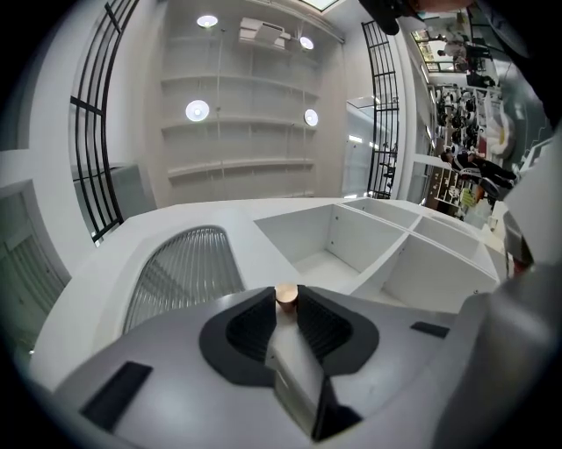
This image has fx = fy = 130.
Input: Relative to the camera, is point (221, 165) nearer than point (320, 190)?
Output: Yes
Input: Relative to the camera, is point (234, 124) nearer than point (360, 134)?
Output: Yes
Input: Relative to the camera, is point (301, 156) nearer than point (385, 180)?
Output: No
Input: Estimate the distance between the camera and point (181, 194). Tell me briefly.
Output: Looks like 3.37m.
